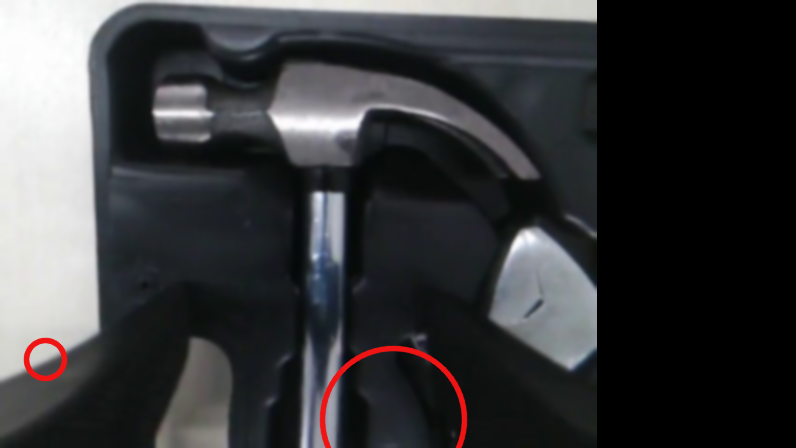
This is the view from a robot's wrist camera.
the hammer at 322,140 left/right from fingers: right: 0.5 centimeters
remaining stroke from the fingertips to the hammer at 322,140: 1.2 centimeters
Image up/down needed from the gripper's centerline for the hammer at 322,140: up
